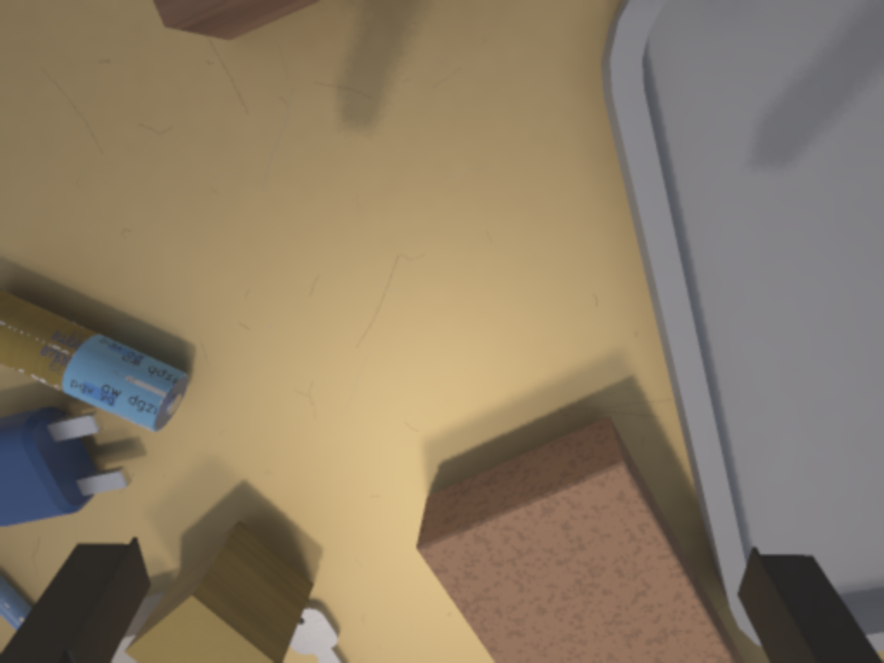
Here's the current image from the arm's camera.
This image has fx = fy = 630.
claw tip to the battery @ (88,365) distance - 0.147 metres
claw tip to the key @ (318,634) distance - 0.171 metres
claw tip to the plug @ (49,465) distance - 0.171 metres
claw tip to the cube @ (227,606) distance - 0.136 metres
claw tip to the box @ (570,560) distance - 0.102 metres
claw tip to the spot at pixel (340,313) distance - 0.114 metres
